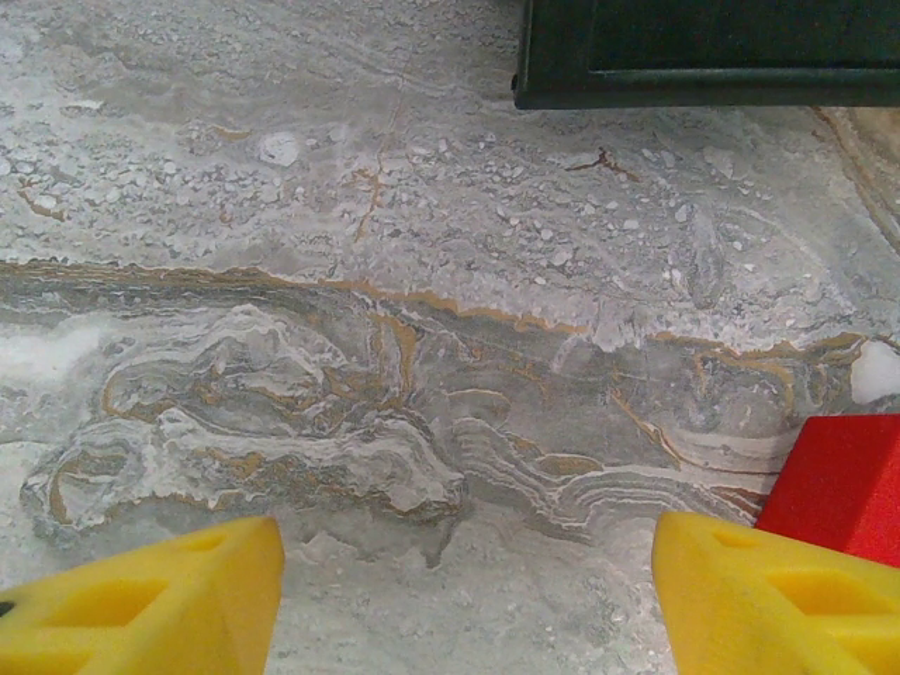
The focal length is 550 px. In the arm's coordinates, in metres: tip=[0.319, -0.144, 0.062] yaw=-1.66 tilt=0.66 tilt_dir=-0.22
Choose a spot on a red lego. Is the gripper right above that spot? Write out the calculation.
Red lego: pixel (836, 492)
Where the gripper would land: (445, 516)
Gap right in the image ≈ 0.088 m
Gap up in the image ≈ 0.007 m
Image right, in the arm's axes = (cos(yaw), sin(yaw)) = (cos(-1.66), sin(-1.66)) = (-0.089, -0.996)
Image up, in the arm's axes = (-sin(yaw), cos(yaw)) = (0.996, -0.089)
Move = gap right · image right + gap up · image up = 0.088 · (-0.089, -0.996) + 0.007 · (0.996, -0.089) = (-0.001, -0.088) m
New position = tip + move = (0.319, -0.144) + (-0.001, -0.088) = (0.318, -0.232) m
Length of the move = √((-0.001)² + (-0.088)²) = 0.088 m
Lined up (within 0.02 m)? 0.088 ≥ 0.02, so no
